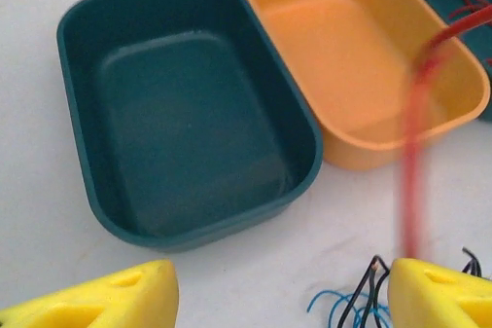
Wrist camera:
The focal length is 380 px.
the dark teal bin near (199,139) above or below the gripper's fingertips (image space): above
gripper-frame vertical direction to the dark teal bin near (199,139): down
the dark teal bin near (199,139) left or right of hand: left
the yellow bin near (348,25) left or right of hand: right
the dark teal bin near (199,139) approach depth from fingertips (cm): 23.7
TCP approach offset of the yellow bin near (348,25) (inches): 14.8
